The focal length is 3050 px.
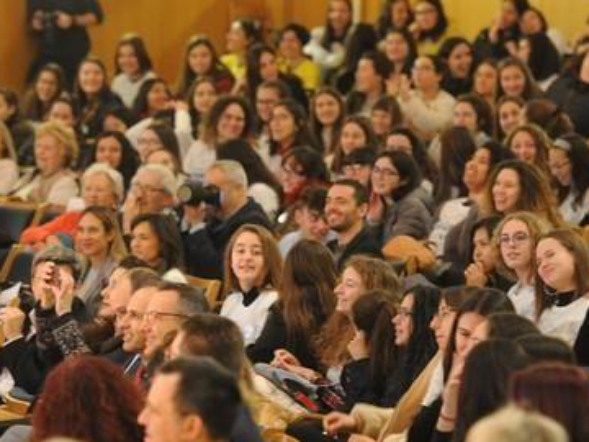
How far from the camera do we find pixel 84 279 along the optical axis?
39.6 feet

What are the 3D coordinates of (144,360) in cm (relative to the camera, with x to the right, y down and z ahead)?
(-45, 42, 920)

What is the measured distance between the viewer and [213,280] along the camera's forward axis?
40.0 feet

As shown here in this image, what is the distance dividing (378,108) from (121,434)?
8.73m

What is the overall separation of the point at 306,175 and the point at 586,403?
7583 millimetres

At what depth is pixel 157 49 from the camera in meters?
22.4

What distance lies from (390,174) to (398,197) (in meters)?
0.16

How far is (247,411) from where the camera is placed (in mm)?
7537

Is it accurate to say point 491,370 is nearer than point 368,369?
Yes

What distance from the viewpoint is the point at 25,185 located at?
1585cm

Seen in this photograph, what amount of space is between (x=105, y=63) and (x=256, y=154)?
6.93 meters

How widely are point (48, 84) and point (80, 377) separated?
1140cm

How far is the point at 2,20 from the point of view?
818 inches

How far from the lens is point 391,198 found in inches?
528

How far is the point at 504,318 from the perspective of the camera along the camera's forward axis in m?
8.21

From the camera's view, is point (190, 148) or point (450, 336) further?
point (190, 148)

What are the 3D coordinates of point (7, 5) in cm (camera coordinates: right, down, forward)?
(-196, -147, 2078)

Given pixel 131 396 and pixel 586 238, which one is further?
pixel 586 238

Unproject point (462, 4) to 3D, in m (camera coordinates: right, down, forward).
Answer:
(1.24, -1.61, 22.64)

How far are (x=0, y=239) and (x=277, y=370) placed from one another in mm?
3910

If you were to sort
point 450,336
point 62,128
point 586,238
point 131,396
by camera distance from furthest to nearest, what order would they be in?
point 62,128, point 586,238, point 450,336, point 131,396

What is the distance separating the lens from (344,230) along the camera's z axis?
1246cm

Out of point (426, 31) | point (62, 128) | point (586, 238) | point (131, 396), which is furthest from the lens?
point (426, 31)
